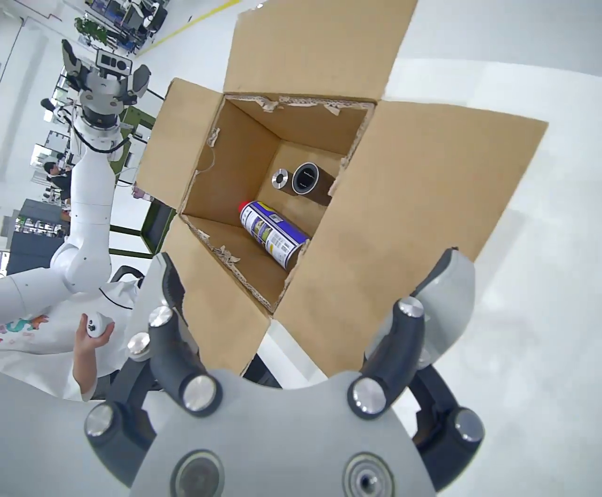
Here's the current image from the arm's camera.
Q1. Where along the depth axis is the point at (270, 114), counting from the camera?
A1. 35.9 centimetres

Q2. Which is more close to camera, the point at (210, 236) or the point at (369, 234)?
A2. The point at (369, 234)

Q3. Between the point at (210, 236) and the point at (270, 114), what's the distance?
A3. 22.0 centimetres

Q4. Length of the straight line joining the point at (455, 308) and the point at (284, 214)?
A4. 39.7 centimetres

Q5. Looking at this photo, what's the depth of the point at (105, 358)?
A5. 73.3 centimetres

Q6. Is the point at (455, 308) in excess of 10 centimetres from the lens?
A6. No

